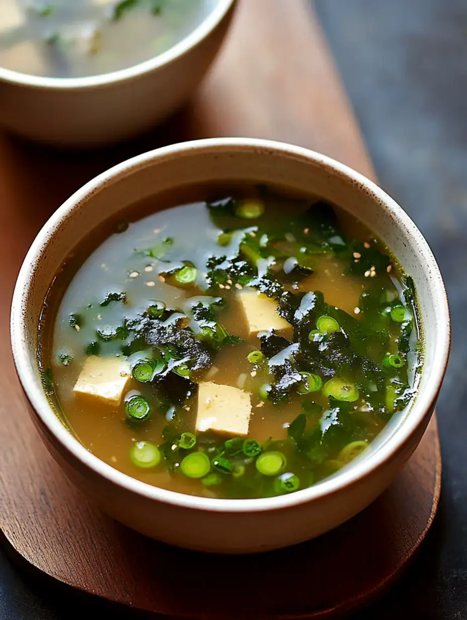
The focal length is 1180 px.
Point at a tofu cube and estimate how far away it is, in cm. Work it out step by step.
Location: (103, 379)
Edge pixels: (73, 389), (130, 371)
Span in pixels = √((130 − 73)² + (389 − 371)²) = 60 px
True span ≈ 1.8 cm
Distance from the camera = focal length × true span ÷ span in pixels = 1180 × 1.8 ÷ 60 = 35.4 cm
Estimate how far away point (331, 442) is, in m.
0.343
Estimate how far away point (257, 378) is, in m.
0.356
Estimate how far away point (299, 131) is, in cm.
43.6
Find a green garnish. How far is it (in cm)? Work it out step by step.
Location: (340, 390)
Edge pixels: (324, 385), (359, 395)
Span in pixels = √((359 − 324)² + (395 − 385)²) = 36 px
True span ≈ 1.1 cm
Distance from the camera = focal length × true span ÷ span in pixels = 1180 × 1.1 ÷ 36 = 36.1 cm
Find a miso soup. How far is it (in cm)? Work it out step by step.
Location: (229, 339)
Edge pixels: (43, 349), (418, 333)
Span in pixels = √((418 − 43)² + (349 − 333)²) = 375 px
True span ≈ 11.5 cm
Distance from the camera = focal length × true span ÷ span in pixels = 1180 × 11.5 ÷ 375 = 36.2 cm
